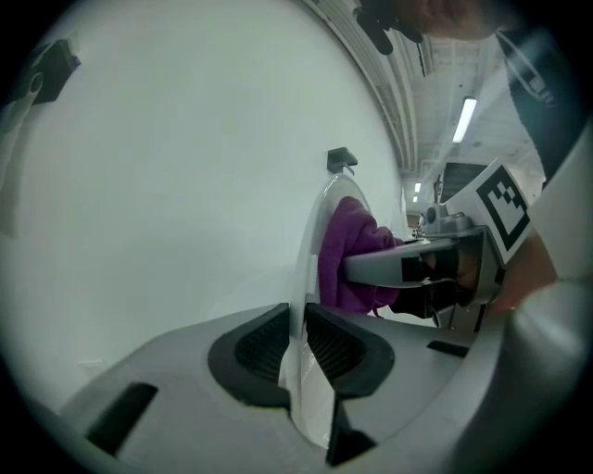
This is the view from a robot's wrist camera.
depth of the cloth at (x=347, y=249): 13.1 cm.
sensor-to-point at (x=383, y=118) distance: 161.9 cm.
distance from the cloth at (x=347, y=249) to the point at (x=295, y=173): 42.6 cm.
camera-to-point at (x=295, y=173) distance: 48.0 cm.
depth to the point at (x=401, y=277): 8.9 cm.
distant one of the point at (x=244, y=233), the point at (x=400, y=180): The point at (x=400, y=180).
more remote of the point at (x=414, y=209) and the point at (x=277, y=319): The point at (x=414, y=209).
